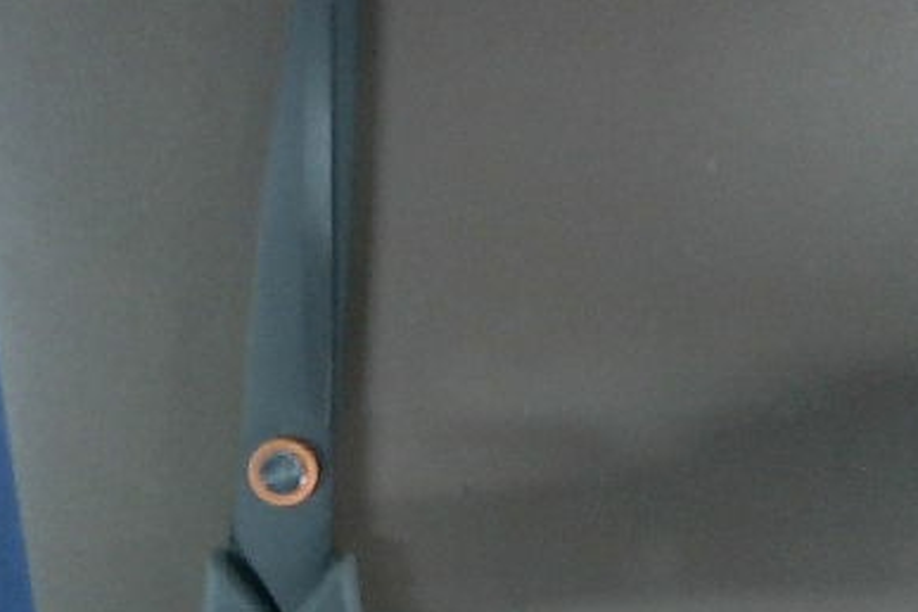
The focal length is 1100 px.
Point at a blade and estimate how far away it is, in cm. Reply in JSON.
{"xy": [307, 198], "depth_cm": 15.8}
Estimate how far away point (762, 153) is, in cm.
15.6
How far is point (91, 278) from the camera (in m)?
0.167
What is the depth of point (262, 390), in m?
0.166
